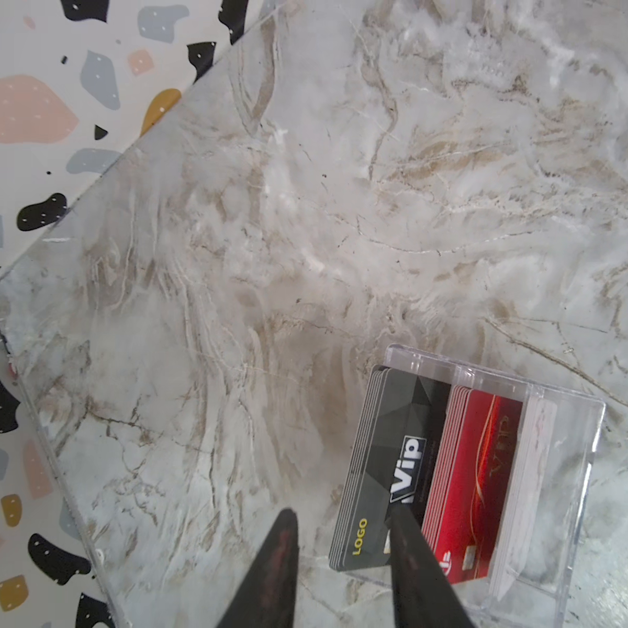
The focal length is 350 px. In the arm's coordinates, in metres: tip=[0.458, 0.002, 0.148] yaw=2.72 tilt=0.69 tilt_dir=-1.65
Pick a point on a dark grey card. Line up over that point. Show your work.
Dark grey card: pixel (390, 424)
Where the gripper would land: (380, 479)
Offset right in the image ≈ 0.005 m
Offset up in the image ≈ 0.022 m
Image right, in the arm's axes = (cos(yaw), sin(yaw)) = (cos(2.72), sin(2.72)) = (-0.912, 0.409)
Image up, in the arm's axes = (-sin(yaw), cos(yaw)) = (-0.409, -0.912)
Move = offset right * image right + offset up * image up = 0.005 * (-0.912, 0.409) + 0.022 * (-0.409, -0.912) = (-0.014, -0.018) m
Goal = tip + move = (0.458, 0.002) + (-0.014, -0.018) = (0.444, -0.016) m
Length of the move = sqrt((-0.014)^2 + (-0.018)^2) = 0.023 m
Lined up before moving (within 0.02 m)? 0.023 >= 0.02, so no
